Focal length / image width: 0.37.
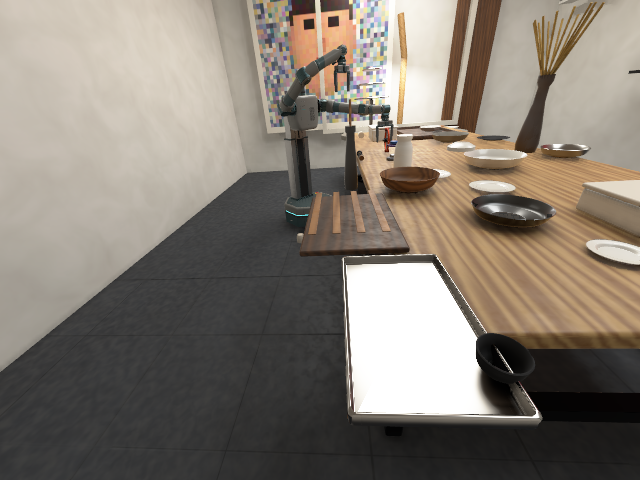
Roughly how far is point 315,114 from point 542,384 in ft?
8.480

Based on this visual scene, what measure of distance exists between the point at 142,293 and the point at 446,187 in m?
2.326

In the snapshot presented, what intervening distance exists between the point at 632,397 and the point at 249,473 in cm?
146.1

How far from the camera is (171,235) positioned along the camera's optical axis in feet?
9.782

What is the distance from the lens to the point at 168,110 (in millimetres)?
3053

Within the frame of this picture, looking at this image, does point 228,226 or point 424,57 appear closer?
point 228,226

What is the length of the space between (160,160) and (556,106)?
5.957 m

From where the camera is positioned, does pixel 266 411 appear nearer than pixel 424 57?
Yes

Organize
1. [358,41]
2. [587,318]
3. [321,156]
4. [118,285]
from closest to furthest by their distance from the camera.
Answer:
[587,318] → [118,285] → [358,41] → [321,156]

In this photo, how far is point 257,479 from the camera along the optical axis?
3.180ft

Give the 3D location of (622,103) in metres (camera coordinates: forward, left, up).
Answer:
(3.189, -3.804, 1.717)

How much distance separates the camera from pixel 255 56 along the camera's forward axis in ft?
14.522

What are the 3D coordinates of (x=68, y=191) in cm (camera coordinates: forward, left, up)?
(189.1, 187.6, 36.2)

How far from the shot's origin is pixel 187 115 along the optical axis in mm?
3438

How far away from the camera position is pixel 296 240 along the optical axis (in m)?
2.648

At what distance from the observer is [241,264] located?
231.6cm

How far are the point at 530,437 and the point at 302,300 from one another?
1319mm

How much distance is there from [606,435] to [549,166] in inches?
54.14

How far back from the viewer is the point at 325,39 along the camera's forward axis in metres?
4.260

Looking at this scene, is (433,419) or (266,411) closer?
(433,419)

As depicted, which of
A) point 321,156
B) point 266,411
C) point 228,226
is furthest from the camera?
point 321,156

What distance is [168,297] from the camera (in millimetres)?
1974

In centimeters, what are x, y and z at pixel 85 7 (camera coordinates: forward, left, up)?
(207.3, 191.7, 190.1)
